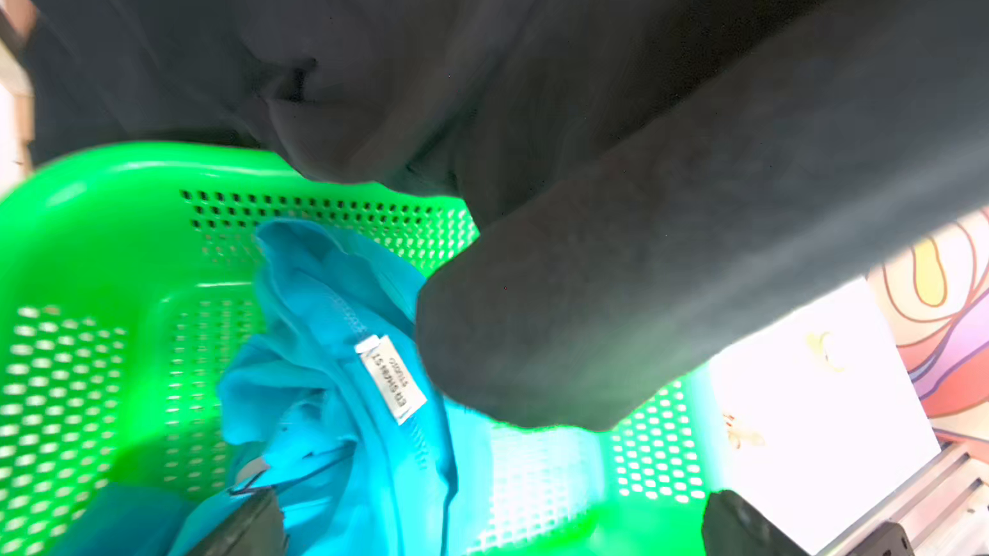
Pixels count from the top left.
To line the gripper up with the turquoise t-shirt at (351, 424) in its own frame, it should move 6.0 centimeters left and 5.3 centimeters down.
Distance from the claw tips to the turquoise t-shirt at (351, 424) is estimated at 11.0 centimeters.
